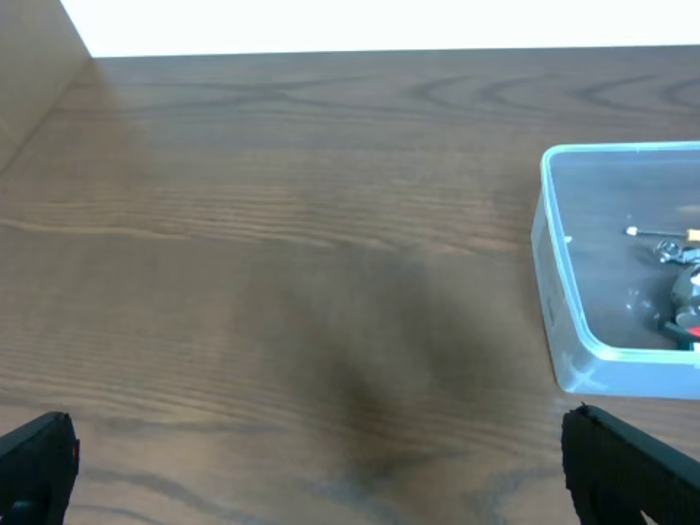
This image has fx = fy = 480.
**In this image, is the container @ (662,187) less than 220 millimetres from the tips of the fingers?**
No.

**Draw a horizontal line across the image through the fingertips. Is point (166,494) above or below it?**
Below.

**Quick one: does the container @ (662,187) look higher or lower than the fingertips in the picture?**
Higher.

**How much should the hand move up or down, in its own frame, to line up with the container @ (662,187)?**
44 millimetres down.

